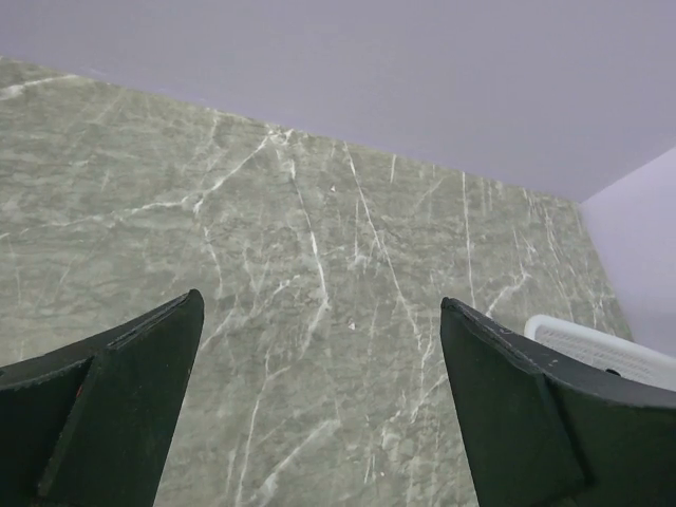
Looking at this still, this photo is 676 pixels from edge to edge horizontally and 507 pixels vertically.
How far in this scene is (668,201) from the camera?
75.8 cm

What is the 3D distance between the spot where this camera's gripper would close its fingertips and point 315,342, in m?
0.32

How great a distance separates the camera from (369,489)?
16.26 inches

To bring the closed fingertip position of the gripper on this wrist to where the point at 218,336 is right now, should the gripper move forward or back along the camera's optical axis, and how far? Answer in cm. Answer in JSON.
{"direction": "forward", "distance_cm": 26.3}

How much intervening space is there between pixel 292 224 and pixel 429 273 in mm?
210

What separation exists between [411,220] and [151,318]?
0.53 m

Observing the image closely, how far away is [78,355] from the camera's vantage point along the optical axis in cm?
8.9

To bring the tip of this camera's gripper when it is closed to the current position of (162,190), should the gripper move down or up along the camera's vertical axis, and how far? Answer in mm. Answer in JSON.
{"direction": "up", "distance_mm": 90}

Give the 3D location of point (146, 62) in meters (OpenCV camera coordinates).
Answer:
(-0.219, -0.223, 0.472)

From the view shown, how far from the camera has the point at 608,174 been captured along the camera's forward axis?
0.81 m

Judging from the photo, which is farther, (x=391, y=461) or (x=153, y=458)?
(x=391, y=461)

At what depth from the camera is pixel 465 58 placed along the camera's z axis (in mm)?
525

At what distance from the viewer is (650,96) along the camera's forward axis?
2.068ft

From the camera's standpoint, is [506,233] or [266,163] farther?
[506,233]

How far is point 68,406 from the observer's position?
77mm

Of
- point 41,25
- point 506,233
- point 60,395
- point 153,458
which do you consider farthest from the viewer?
point 506,233

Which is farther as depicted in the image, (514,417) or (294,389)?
(294,389)

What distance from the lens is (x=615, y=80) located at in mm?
592

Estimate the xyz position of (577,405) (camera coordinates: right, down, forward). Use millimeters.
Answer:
(38, 24, 65)

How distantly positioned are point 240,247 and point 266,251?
0.03 m

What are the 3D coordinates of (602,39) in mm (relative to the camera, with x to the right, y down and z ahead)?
(342, -278, 526)

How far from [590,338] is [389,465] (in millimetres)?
307

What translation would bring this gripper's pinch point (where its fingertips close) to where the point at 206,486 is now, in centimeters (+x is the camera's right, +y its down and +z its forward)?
(-10.6, 18.0, 20.1)

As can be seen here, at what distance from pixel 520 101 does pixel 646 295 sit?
0.46 meters

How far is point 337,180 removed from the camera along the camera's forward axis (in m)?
0.58

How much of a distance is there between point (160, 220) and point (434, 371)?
36.7 cm

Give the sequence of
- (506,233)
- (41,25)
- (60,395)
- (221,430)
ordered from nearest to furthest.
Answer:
(60,395), (221,430), (41,25), (506,233)
